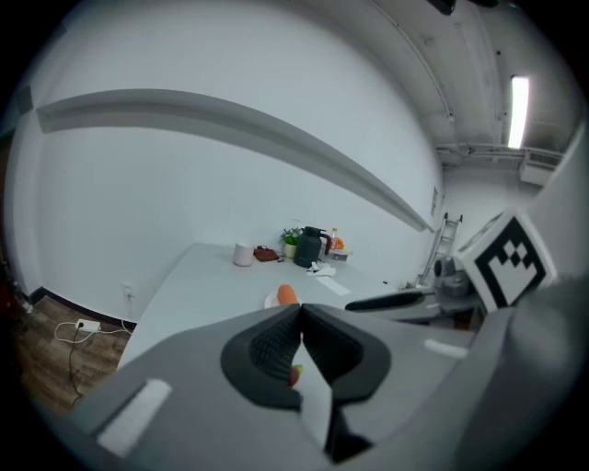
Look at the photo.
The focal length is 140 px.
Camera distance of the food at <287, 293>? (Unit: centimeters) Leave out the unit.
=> 37.5
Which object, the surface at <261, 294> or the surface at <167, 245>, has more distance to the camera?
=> surface at <167, 245>
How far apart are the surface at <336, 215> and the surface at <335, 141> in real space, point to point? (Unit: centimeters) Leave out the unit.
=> 52.9
